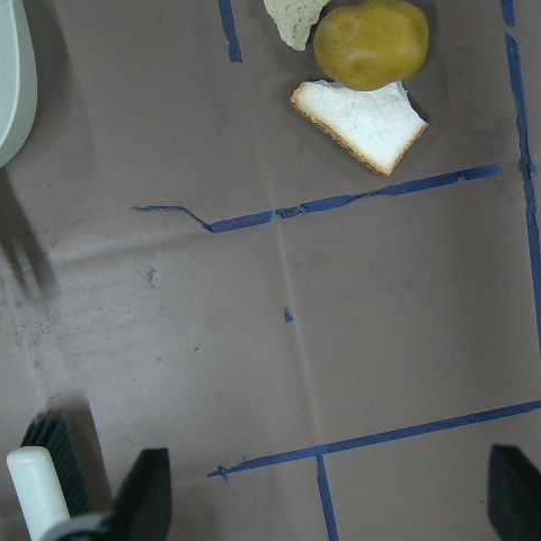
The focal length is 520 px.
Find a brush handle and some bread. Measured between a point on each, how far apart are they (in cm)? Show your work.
Brush handle: at (42, 500), depth ≈ 45.9 cm
Bread: at (374, 124), depth ≈ 45.0 cm
Gap across the image ≈ 43.8 cm
Depth gap = 45.9 - 45.0 = 0.9 cm
Distance = √(gap across the image² + depth gap²) = √(43.8² + 0.9²) = 43.8 cm
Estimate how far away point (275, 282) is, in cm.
49.0
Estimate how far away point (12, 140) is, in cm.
41.4
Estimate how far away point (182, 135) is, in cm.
46.0
